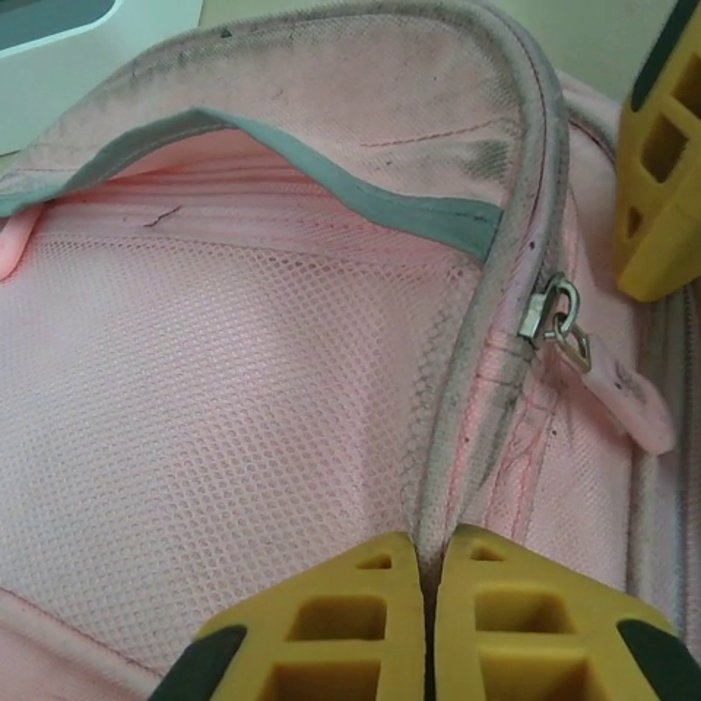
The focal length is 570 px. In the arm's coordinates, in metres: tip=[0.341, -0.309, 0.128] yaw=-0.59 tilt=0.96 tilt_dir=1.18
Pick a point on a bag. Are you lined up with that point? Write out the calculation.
Bag: pixel (225, 411)
Where the gripper would land if it went straight down: (438, 560)
Offset right in the image ≈ -0.050 m
Offset up in the image ≈ 0.033 m
Image right, in the arm's axes = (cos(yaw), sin(yaw)) = (cos(-0.59), sin(-0.59)) = (0.831, -0.556)
Image up, in the arm's axes = (-sin(yaw), cos(yaw)) = (0.556, 0.831)
Move = offset right × image right + offset up × image up = -0.050 × (0.831, -0.556) + 0.033 × (0.556, 0.831) = (-0.023, 0.055) m
New position = tip + move = (0.341, -0.309) + (-0.023, 0.055) = (0.318, -0.254) m
Distance to move = √((-0.023)² + 0.055²) = 0.060 m
Lined up (within 0.02 m)? 0.060 ≥ 0.02, so no
